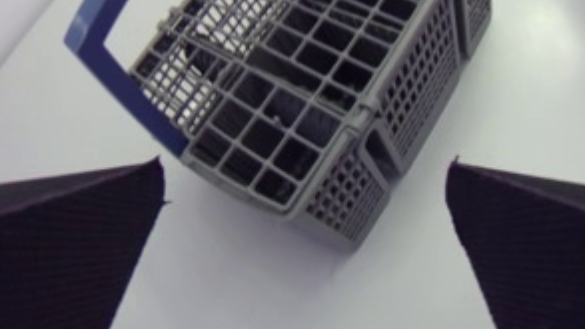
The front-to-back separation from the surface at <484, 258> back to the surface at <382, 244> is 0.202 m.
The z-distance from the camera to the surface at <448, 328> is 0.260 m.
The surface at <232, 274> has a depth from the camera of 0.325 m.
